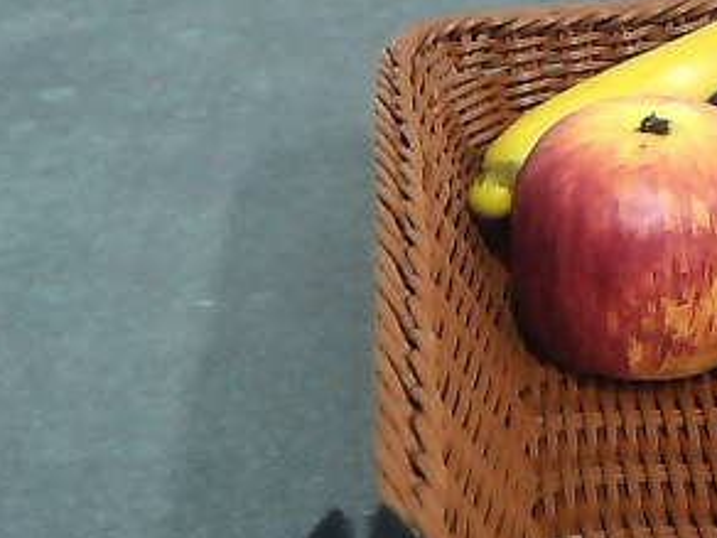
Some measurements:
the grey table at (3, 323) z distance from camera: 14.6in
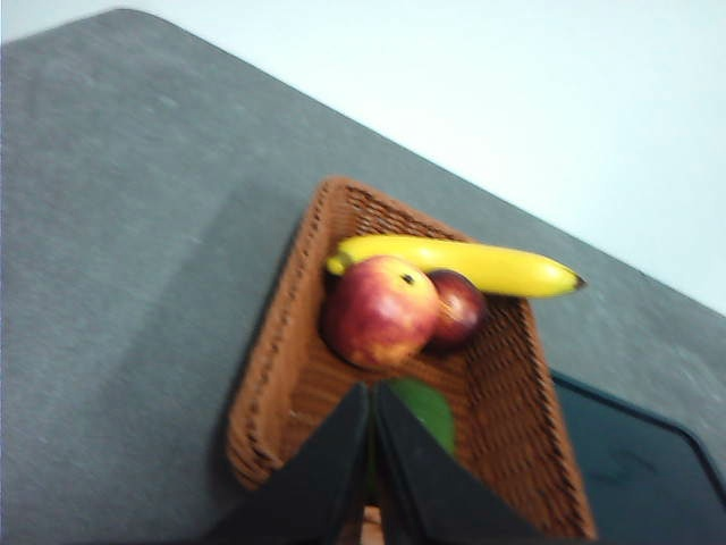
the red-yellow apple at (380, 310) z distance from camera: 12.2in
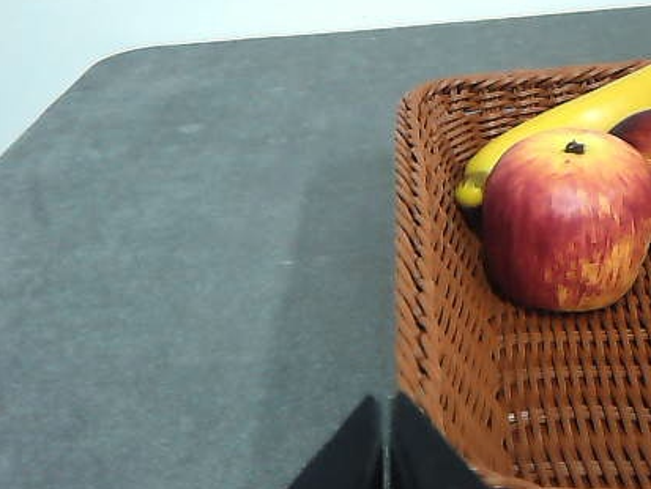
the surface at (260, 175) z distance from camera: 18.1in
